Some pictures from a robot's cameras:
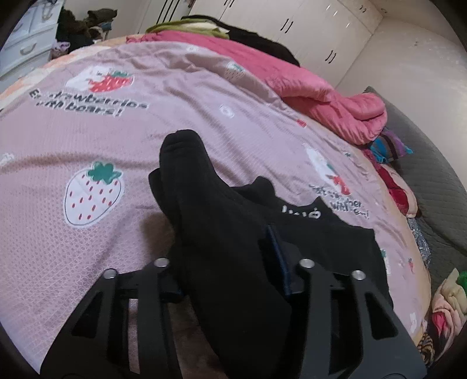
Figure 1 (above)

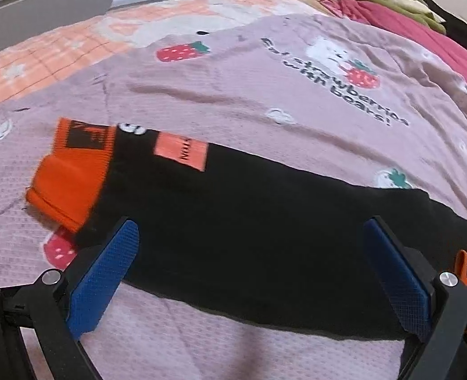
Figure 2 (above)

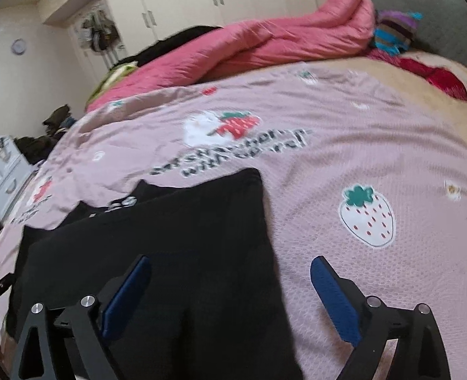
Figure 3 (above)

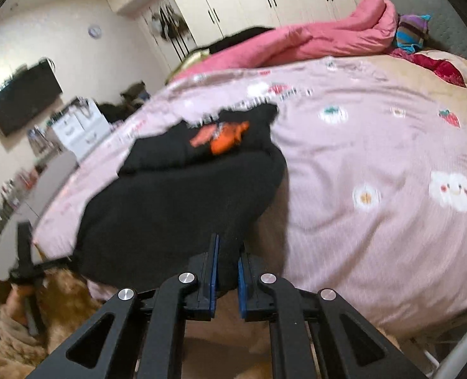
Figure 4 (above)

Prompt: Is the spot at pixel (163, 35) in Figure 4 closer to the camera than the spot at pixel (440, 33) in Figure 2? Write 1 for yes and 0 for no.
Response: 0

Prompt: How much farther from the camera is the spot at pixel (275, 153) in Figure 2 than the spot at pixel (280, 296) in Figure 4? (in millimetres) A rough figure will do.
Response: 183 millimetres

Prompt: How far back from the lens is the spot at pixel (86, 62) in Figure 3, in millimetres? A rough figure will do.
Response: About 2120 millimetres

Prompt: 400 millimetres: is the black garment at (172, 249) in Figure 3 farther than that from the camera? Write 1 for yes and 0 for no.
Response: 0

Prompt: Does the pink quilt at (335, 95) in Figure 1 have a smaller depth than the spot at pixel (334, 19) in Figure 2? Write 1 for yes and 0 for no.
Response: 0

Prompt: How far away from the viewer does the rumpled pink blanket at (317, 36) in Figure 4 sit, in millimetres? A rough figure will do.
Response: About 766 millimetres

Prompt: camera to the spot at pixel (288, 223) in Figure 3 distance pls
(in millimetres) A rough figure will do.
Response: About 192 millimetres

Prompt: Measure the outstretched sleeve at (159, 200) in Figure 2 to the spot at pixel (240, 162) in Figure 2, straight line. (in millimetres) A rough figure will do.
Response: About 77 millimetres

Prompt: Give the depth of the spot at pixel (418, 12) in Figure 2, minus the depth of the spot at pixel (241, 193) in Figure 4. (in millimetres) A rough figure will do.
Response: 498 millimetres

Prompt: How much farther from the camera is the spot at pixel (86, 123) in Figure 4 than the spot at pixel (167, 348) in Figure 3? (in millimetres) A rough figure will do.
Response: 1236 millimetres

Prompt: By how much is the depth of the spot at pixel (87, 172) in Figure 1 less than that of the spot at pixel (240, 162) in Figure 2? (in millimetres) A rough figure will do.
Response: 90 millimetres

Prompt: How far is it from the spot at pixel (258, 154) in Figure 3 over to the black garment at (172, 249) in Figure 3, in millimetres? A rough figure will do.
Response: About 166 millimetres

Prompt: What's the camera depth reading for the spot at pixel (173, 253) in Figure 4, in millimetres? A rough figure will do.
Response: About 217 millimetres

